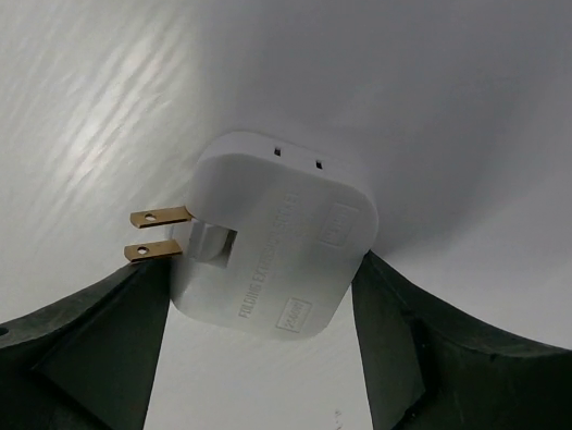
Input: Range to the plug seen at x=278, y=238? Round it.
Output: 13cm.
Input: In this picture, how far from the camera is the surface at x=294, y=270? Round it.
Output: 13cm.
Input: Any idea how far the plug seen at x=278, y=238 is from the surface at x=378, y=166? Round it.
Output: 4cm.
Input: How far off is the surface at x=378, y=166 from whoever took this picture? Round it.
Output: 13cm.
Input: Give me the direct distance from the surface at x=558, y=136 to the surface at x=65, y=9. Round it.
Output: 14cm.
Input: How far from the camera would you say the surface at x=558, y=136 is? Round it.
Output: 13cm.
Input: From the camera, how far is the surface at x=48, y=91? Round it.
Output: 12cm.
